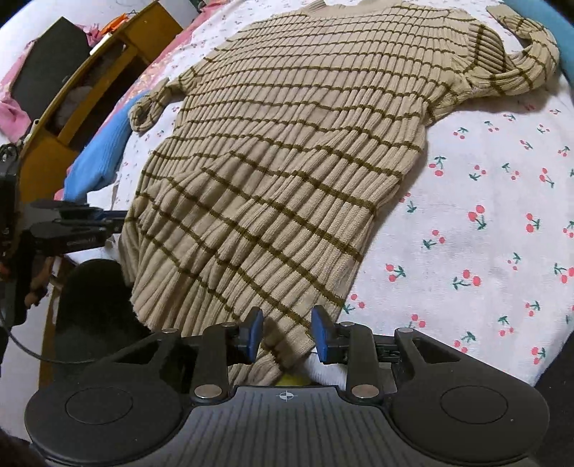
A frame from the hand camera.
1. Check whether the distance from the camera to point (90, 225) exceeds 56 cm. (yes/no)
No
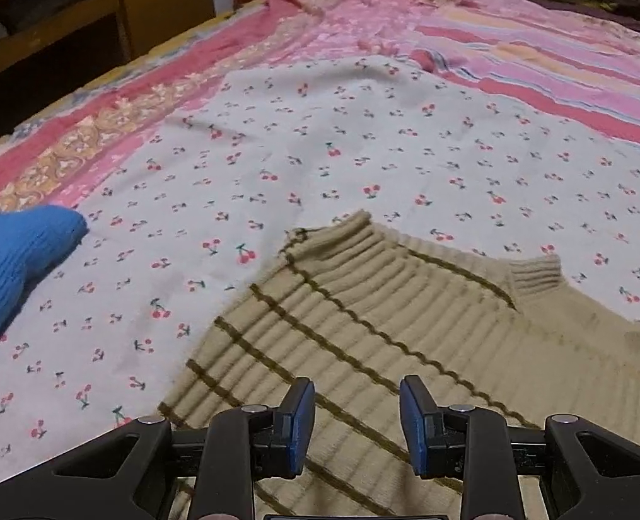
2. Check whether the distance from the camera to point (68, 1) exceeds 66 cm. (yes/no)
Yes
